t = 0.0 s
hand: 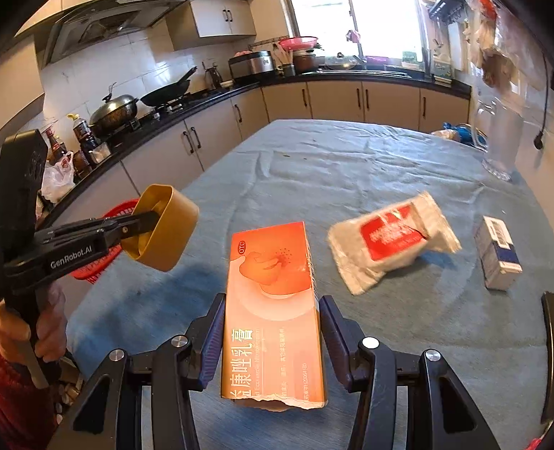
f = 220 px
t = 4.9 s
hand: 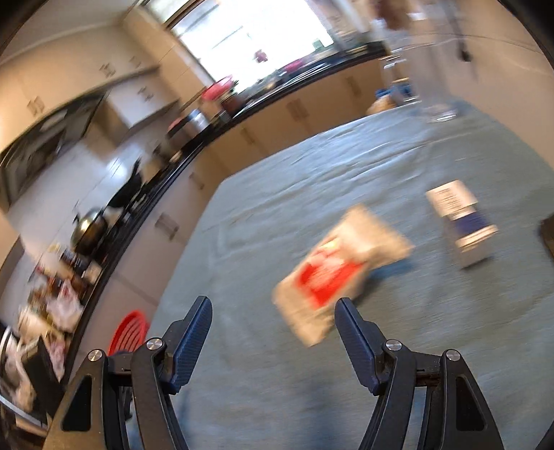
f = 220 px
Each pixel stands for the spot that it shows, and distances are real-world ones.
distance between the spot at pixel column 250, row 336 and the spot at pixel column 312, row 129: 138.3 centimeters
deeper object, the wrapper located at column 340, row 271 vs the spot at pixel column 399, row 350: the wrapper located at column 340, row 271
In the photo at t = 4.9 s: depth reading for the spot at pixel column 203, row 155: 149.5 centimeters
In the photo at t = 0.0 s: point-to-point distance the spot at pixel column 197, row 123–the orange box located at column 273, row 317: 118.0 centimeters
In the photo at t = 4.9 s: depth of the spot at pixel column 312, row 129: 134.6 centimeters
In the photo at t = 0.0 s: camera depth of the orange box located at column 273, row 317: 9.7 centimeters
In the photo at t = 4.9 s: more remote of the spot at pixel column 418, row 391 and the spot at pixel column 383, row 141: the spot at pixel column 383, row 141
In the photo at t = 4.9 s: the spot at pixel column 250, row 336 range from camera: 21.8 centimeters
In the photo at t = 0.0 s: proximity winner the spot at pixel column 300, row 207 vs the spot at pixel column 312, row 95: the spot at pixel column 300, row 207
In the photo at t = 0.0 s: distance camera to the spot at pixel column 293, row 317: 9.6 centimeters
